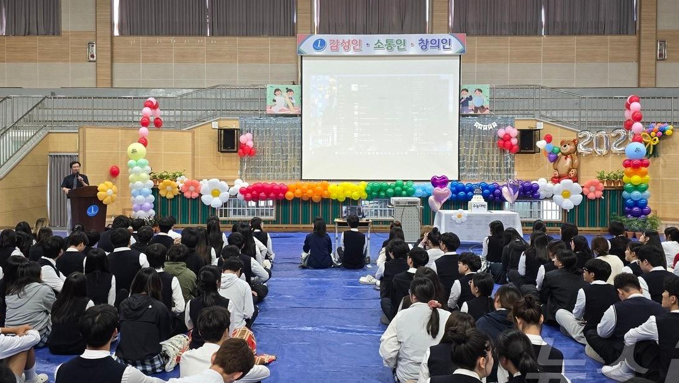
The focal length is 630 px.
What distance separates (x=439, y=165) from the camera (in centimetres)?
1475

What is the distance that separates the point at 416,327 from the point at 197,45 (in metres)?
17.1

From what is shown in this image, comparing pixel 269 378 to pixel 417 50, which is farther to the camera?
pixel 417 50

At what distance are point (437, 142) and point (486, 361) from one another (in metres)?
11.7

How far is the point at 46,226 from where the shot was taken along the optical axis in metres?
8.18

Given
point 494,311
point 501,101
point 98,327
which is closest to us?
point 98,327

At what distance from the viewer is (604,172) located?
14685 millimetres

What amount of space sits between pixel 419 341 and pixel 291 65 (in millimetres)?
16405

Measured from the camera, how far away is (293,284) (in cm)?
880

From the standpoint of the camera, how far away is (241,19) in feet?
65.0

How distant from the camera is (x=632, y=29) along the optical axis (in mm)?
19449

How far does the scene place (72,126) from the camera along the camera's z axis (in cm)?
1629

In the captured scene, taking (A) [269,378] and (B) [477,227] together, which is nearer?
(A) [269,378]

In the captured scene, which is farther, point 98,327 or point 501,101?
point 501,101

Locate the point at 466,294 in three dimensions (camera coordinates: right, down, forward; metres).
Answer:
(1.20, 0.97, 5.99)

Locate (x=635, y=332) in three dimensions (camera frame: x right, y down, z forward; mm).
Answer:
(2140, 1013, 4603)

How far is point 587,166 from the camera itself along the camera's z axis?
48.6 feet

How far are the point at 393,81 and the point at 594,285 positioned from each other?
9793 mm

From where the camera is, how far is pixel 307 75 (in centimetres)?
1485

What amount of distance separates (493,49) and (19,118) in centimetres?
1359

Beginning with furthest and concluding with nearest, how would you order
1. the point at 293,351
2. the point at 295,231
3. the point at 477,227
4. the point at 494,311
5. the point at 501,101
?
the point at 501,101, the point at 295,231, the point at 477,227, the point at 293,351, the point at 494,311

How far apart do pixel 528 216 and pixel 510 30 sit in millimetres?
7368

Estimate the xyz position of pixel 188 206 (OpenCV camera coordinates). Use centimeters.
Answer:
(-352, 35, 1473)
